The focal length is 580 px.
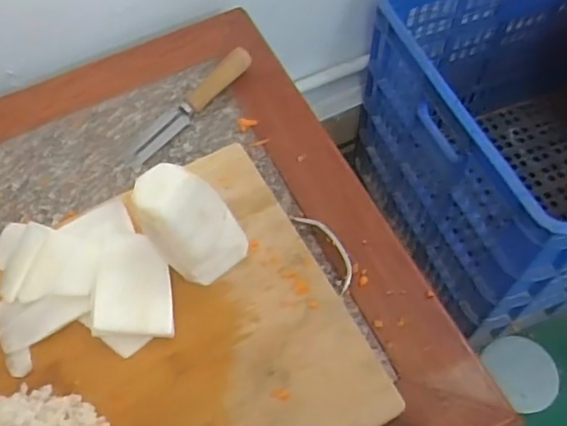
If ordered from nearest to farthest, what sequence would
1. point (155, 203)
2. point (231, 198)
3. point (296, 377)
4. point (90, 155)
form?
point (155, 203) → point (296, 377) → point (231, 198) → point (90, 155)

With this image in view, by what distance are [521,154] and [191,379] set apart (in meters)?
0.866

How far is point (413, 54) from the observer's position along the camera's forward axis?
2.276ft

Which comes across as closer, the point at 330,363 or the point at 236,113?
the point at 330,363

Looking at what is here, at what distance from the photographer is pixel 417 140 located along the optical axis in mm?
784

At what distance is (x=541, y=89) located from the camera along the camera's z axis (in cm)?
109.4

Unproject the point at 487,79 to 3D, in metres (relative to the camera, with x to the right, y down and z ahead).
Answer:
(0.372, -0.243, 1.051)

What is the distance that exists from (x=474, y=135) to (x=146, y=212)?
1.304 ft

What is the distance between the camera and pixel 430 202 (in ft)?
2.651

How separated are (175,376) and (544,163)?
0.887 metres

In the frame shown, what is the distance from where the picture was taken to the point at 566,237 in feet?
1.958

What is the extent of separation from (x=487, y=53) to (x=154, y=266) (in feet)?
2.527

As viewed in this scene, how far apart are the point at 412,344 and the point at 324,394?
0.082m

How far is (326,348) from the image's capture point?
433 mm

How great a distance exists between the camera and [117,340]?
44.3cm

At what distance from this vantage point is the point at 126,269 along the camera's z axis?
1.466ft

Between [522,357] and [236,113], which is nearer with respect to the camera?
[236,113]

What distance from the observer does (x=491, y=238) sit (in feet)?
2.245

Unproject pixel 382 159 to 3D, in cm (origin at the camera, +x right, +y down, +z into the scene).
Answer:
(16.3, -8.8, 94.7)

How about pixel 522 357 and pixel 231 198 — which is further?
pixel 522 357

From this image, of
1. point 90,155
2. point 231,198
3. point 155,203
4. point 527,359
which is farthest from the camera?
point 527,359

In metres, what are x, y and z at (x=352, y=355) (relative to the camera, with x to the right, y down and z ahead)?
(0.052, 0.106, 0.430)

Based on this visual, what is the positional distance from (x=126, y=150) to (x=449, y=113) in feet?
1.190
